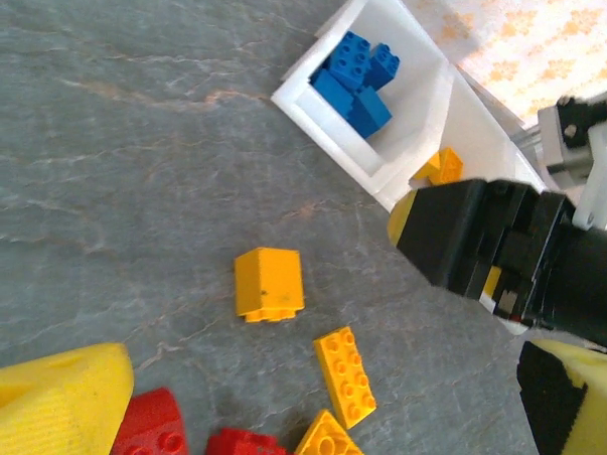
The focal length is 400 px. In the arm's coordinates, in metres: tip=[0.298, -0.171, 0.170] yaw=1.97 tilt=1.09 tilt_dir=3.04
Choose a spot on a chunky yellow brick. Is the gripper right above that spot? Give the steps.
Chunky yellow brick: at (267, 283)
Where the gripper would land: (118, 384)
Offset right in the picture ~ 0.066 m
Offset up in the picture ~ 0.058 m
Picture right, in the arm's axes = (cos(yaw), sin(yaw)) = (cos(1.97), sin(1.97)) = (-0.389, 0.921)
Picture up, in the arm's axes = (-sin(yaw), cos(yaw)) = (-0.921, -0.389)
Move = offset right * picture right + offset up * picture up = 0.066 * (-0.389, 0.921) + 0.058 * (-0.921, -0.389) = (-0.079, 0.038) m
New position = tip + move = (0.298, -0.171) + (-0.079, 0.038) = (0.219, -0.133) m
Distance to move = sqrt((-0.079)**2 + 0.038**2) = 0.088 m
Lined up (within 0.02 m)? 0.088 >= 0.02, so no
